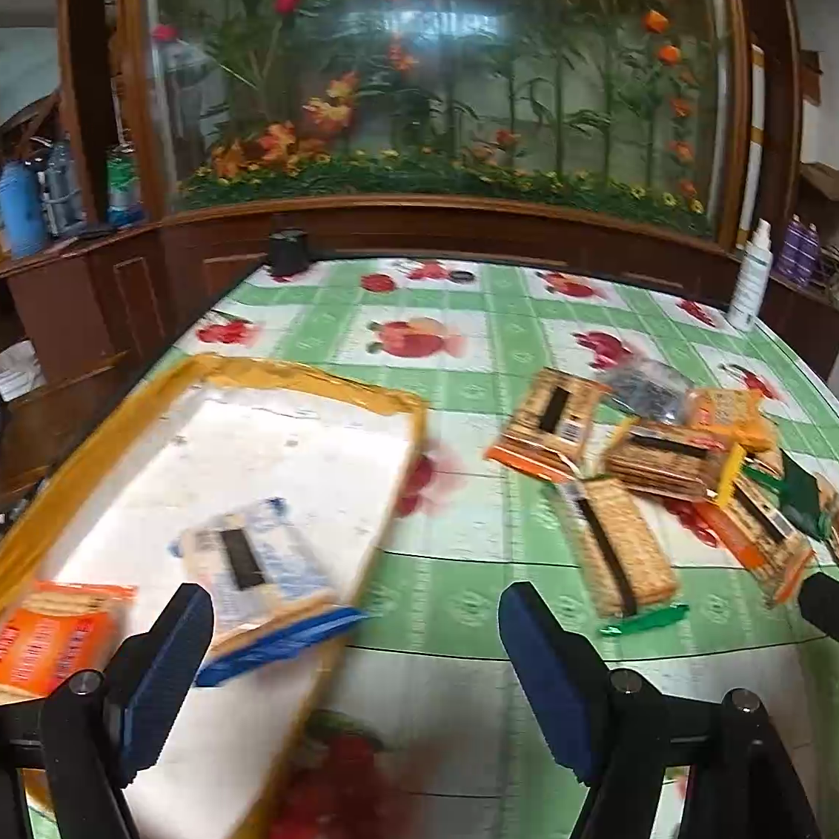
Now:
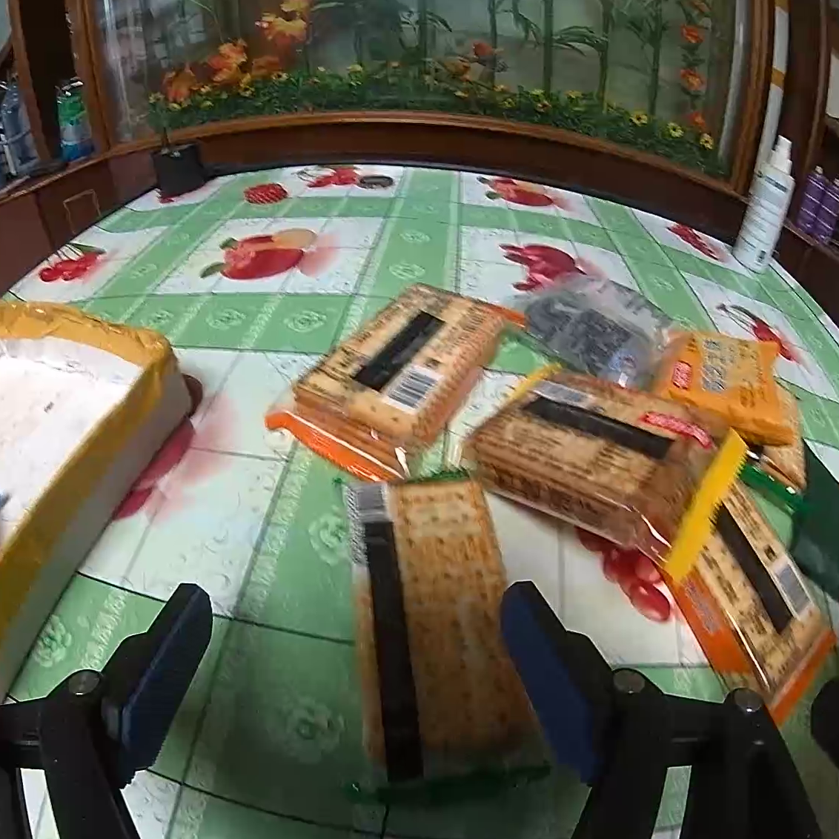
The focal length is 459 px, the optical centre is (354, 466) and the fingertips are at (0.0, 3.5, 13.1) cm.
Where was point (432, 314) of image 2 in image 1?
[562, 388]
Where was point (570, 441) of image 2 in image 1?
[658, 454]
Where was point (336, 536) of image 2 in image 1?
[547, 515]
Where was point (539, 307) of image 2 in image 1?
[616, 381]
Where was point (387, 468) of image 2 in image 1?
[566, 475]
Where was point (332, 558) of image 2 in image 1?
[551, 526]
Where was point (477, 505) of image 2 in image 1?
[622, 489]
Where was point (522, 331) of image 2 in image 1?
[609, 397]
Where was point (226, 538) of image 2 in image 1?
[484, 521]
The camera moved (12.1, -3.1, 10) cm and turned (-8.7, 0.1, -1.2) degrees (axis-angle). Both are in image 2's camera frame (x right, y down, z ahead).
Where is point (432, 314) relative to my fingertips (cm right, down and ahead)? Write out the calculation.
Match in image 1: (562, 388)
Lens distortion: too large to triangulate
Depth ≈ 20.4 cm
Right of the camera ≈ 3.7 cm
Down from the camera ≈ -7.1 cm
From the fingertips = (right, down, depth) - fingertips = (3.7, -7.1, 20.4) - (0.0, 3.5, 13.1) = (3.7, -10.6, 7.3) cm
Would the fingertips close on that exact spot? no
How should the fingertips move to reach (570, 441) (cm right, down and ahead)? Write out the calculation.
Match in image 1: (658, 454)
Lens distortion: too large to triangulate
Depth ≈ 13.8 cm
Right of the camera ≈ 7.1 cm
Down from the camera ≈ -0.8 cm
From the fingertips = (right, down, depth) - fingertips = (7.1, -0.8, 13.8) - (0.0, 3.5, 13.1) = (7.1, -4.3, 0.7) cm
Would the fingertips close on that exact spot? no
